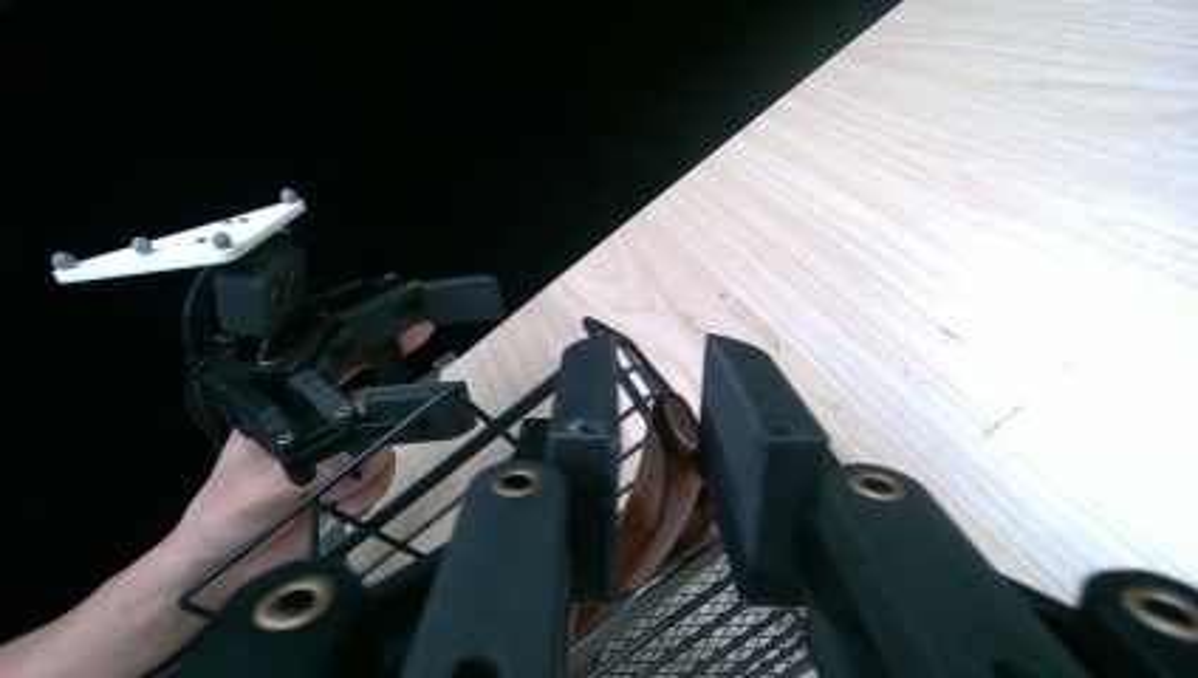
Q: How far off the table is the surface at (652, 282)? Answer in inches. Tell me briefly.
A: It's 0.0 inches up.
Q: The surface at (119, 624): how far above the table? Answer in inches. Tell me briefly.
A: It's 3.7 inches up.
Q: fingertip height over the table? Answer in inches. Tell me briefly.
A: I'd estimate 6.9 inches.
